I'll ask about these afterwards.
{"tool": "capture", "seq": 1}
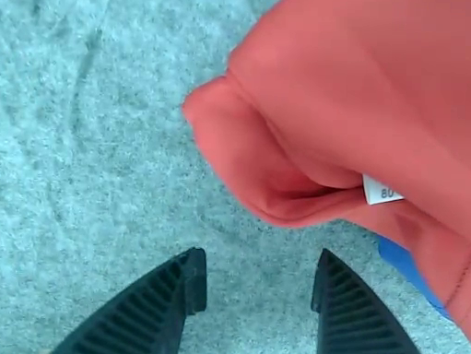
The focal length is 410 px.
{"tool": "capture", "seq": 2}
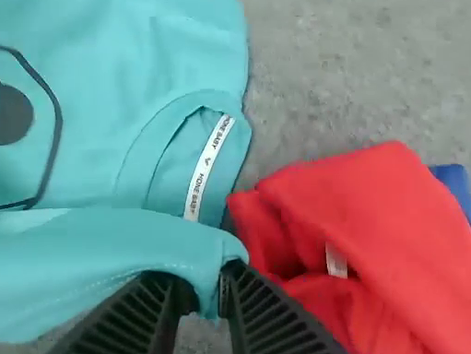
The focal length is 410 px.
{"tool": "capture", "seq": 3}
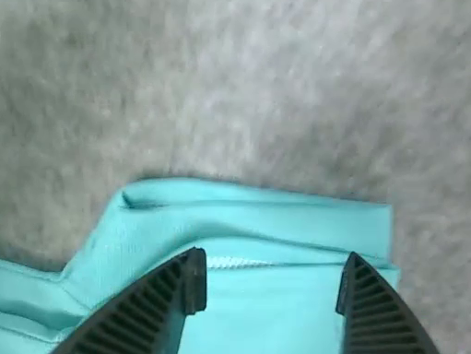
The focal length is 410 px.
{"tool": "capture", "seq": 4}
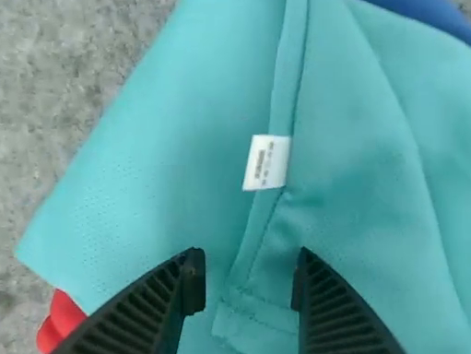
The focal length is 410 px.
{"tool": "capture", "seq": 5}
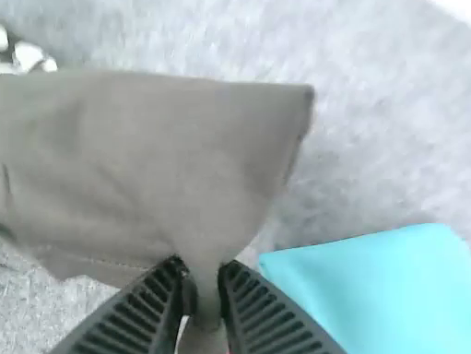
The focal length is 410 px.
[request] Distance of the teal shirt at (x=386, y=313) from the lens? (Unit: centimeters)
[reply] 25.8 cm
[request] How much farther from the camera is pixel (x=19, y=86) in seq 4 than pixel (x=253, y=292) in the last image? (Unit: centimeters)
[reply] 6.8 cm
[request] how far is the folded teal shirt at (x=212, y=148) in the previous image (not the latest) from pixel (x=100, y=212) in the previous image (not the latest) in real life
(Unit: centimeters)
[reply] 4.1 cm
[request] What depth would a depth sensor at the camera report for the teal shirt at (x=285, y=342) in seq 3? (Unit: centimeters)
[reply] 17.7 cm
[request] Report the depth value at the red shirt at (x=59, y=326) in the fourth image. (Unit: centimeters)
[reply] 14.7 cm
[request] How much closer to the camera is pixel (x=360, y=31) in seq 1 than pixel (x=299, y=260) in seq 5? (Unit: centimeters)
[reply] 13.4 cm
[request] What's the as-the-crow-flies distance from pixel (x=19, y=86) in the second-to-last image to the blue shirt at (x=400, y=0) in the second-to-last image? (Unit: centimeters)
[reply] 15.6 cm
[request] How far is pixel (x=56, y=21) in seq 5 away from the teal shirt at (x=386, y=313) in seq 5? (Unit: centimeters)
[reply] 30.5 cm
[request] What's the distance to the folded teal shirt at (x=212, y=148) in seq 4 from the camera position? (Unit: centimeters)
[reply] 13.9 cm
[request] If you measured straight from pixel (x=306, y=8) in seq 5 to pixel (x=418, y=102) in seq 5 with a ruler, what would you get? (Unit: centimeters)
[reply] 13.1 cm
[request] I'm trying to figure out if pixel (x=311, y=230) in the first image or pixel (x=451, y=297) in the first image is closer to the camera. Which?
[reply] Pixel (x=451, y=297) in the first image
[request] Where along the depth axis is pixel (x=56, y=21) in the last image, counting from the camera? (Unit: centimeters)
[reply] 31.0 cm
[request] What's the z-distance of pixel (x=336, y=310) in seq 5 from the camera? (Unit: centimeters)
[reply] 25.5 cm
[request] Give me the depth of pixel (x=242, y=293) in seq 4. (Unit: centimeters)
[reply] 13.5 cm
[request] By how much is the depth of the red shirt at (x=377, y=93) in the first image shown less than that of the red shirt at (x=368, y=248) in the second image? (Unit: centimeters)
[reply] 10.9 cm
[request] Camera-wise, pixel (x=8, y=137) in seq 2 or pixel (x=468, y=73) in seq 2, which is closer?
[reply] Pixel (x=8, y=137) in seq 2
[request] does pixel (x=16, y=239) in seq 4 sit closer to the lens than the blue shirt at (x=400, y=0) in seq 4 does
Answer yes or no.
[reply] No
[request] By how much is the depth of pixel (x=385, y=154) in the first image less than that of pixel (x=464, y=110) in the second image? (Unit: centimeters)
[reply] 25.1 cm
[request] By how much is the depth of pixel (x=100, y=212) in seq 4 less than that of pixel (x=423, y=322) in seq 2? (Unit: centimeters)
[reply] 9.4 cm
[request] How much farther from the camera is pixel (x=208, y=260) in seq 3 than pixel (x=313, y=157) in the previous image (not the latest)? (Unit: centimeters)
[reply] 3.2 cm
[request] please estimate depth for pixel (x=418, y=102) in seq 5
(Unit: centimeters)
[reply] 38.0 cm
